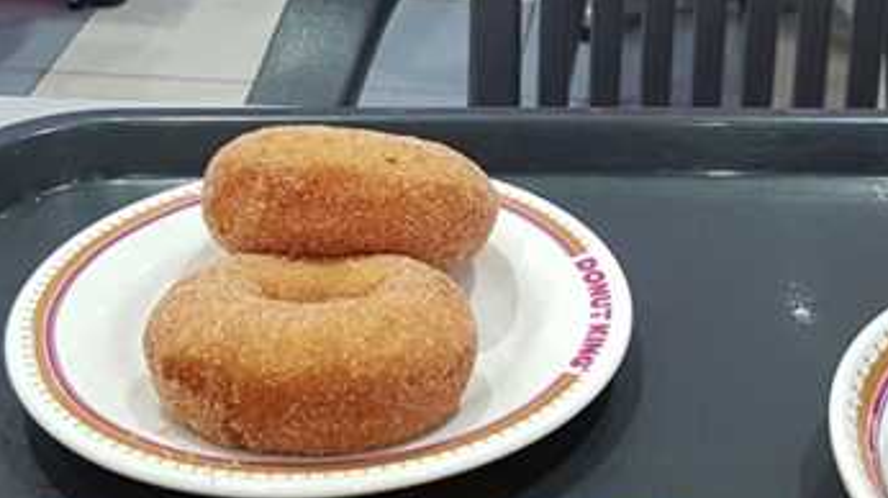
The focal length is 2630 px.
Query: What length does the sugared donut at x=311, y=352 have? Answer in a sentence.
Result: I'd put the sugared donut at x=311, y=352 at 74 millimeters.
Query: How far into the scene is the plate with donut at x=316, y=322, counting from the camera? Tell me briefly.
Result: About 591 millimeters from the camera.
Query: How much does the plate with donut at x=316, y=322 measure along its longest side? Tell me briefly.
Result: around 148 millimeters
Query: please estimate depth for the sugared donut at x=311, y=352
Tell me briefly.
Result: Roughly 582 millimeters.
